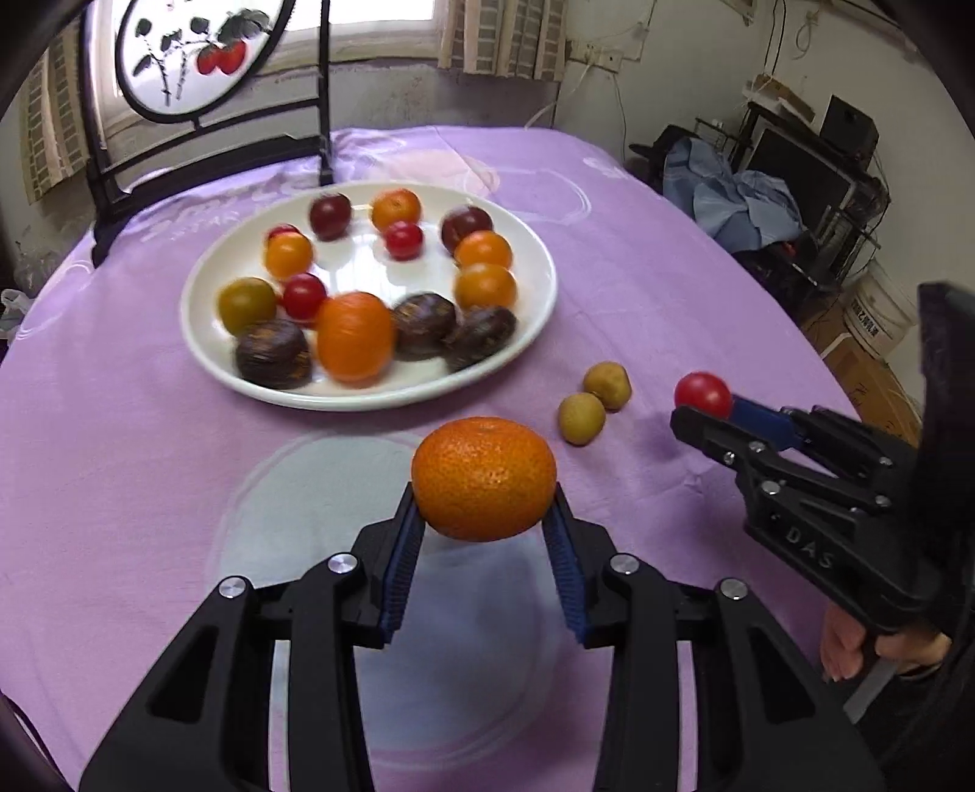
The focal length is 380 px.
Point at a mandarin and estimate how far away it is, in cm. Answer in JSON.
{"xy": [483, 479], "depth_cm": 9.4}
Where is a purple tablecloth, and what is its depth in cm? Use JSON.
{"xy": [640, 293], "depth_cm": 27.9}
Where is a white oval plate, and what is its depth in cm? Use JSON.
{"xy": [531, 323], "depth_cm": 19.9}
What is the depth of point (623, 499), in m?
0.177
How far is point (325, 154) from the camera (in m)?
0.337
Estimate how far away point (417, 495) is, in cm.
10.1
